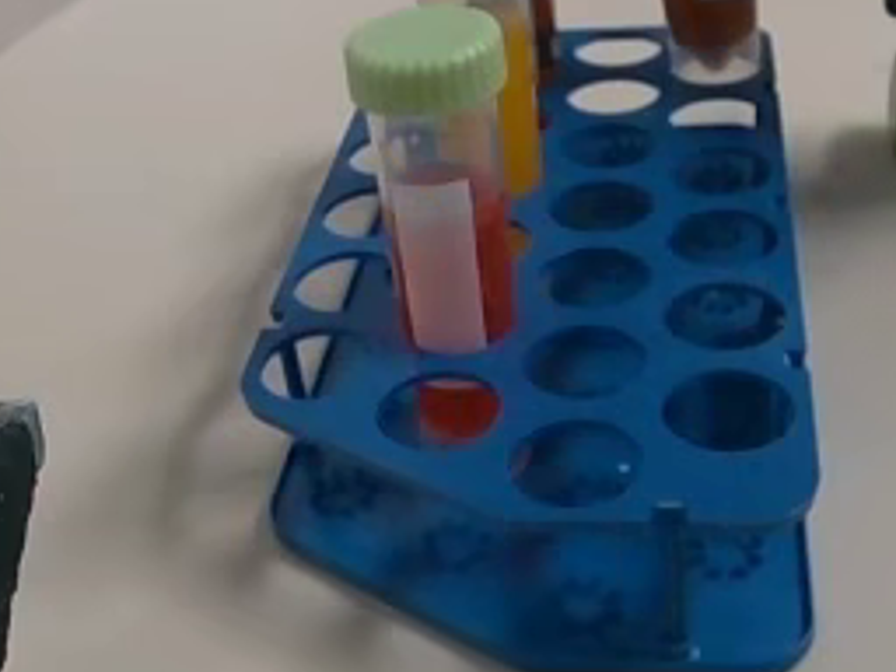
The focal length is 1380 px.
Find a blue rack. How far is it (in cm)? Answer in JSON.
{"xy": [614, 519], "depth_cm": 26.6}
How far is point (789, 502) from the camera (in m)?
0.264
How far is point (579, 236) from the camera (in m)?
0.354
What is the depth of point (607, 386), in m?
0.314
